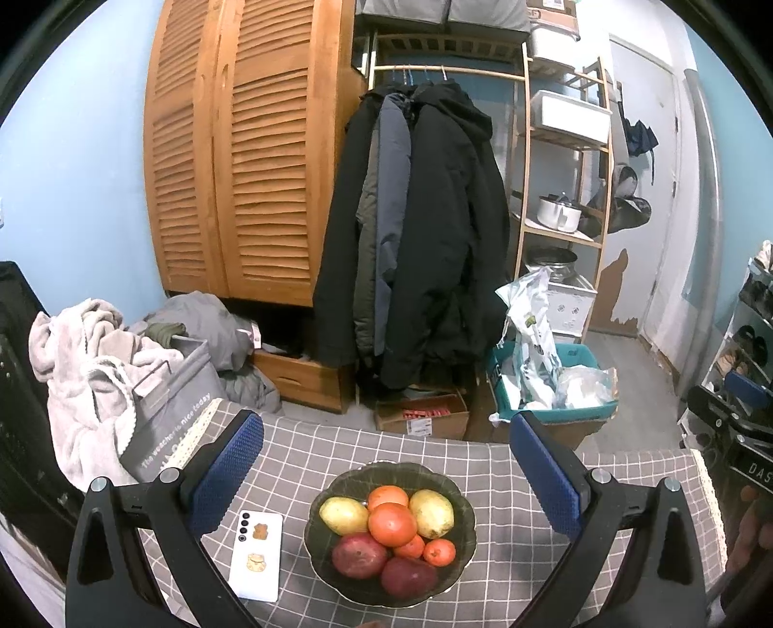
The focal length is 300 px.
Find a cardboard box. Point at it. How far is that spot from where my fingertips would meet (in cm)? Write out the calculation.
Where the fingertips would meet: at (383, 403), depth ≈ 13.1 cm
Cardboard box: at (390, 415), depth ≈ 89.8 cm
Ahead = object depth - fingertip depth = 89.8 - 13.1 = 76.7 cm
Right of the fingertips ≈ 1.9 cm
Down from the fingertips ≈ 24.4 cm
Total distance = √(ahead² + right² + down²) = √(76.7² + 1.9² + 24.4²) = 80.5 cm
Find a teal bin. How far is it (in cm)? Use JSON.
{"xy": [570, 354], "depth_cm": 80.7}
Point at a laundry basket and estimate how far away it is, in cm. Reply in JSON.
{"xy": [170, 408], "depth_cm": 44.6}
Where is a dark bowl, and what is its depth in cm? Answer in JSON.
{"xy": [355, 485], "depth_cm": 43.1}
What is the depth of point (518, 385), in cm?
70.7
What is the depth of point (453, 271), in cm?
62.3
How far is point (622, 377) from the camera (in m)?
1.201
